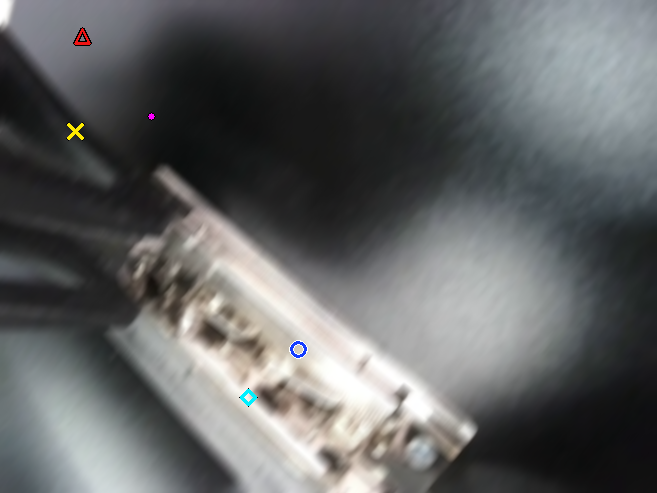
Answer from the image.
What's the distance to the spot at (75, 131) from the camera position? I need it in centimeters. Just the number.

12.3

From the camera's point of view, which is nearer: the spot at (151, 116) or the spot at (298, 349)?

spot at (298, 349)

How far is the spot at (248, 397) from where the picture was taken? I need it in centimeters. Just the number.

13.0

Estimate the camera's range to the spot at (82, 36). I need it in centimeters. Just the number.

16.0

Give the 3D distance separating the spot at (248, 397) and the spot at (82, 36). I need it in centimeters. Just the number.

13.0

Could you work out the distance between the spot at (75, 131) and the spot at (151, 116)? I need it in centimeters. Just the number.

2.7

